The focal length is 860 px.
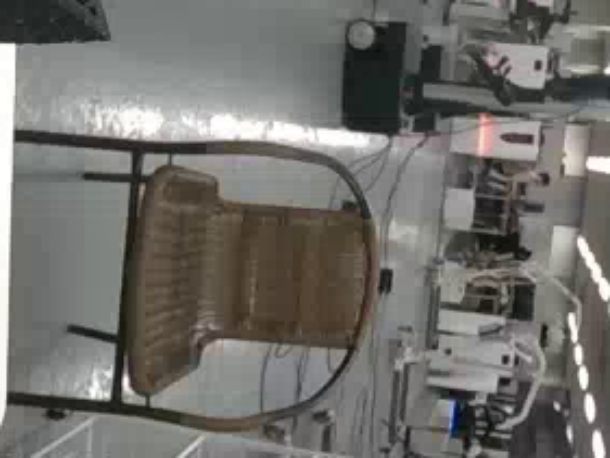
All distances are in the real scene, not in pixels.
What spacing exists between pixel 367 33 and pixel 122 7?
2430mm

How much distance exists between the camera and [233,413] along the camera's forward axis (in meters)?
3.600

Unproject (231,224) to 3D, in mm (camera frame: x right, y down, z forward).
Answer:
(-157, -9, 1904)

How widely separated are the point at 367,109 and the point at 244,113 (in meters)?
1.484

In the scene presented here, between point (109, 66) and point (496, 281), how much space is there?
6.909 m

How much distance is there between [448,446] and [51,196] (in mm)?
7421

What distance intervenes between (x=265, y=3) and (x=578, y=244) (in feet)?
21.094

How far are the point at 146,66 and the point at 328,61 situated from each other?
199.4 centimetres

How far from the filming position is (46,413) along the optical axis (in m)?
2.089

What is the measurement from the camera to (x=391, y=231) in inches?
262.38

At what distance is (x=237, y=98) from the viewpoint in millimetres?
3130

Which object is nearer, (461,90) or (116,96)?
(116,96)

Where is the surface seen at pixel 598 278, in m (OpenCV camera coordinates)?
(3.132, 0.535, 8.877)

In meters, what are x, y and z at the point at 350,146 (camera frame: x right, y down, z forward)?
(0.265, -0.468, 4.878)

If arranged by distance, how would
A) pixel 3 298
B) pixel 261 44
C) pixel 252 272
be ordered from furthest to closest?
1. pixel 261 44
2. pixel 252 272
3. pixel 3 298

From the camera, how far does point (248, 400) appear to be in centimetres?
377.0

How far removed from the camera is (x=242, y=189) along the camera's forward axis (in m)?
3.301

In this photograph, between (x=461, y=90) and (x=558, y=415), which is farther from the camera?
(x=558, y=415)

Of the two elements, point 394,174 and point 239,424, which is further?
point 394,174

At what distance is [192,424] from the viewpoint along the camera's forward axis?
5.299 ft

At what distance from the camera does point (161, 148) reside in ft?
5.275

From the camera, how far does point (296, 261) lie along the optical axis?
194.8 cm

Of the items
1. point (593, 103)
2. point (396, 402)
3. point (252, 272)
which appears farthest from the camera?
point (396, 402)
